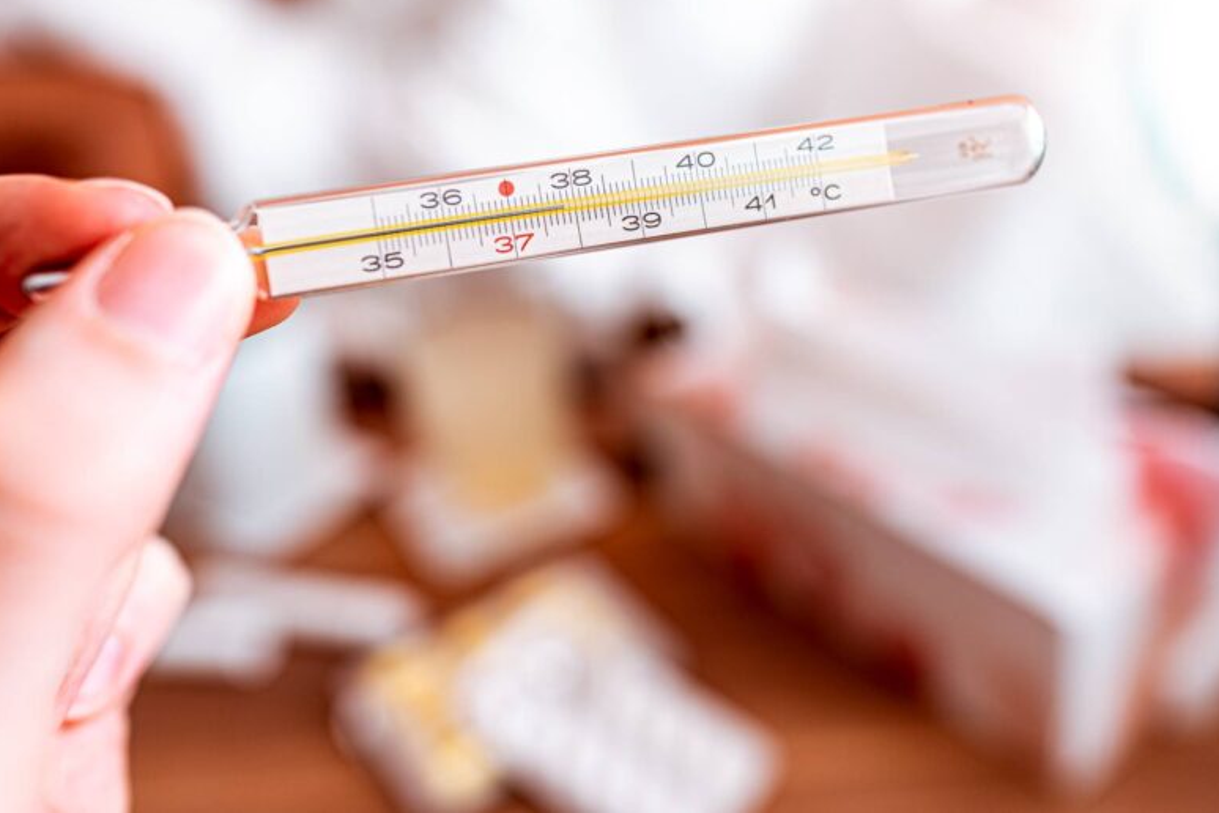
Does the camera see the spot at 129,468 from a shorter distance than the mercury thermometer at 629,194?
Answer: yes
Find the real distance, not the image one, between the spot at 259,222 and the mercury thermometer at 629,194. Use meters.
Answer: about 0.043 m
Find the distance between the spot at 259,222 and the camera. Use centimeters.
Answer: about 16.0 cm
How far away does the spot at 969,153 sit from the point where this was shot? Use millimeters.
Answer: about 168 mm
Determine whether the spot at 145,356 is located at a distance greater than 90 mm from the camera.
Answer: yes
